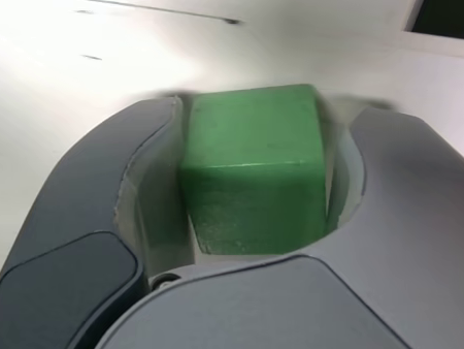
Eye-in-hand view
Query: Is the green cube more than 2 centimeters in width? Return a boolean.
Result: true
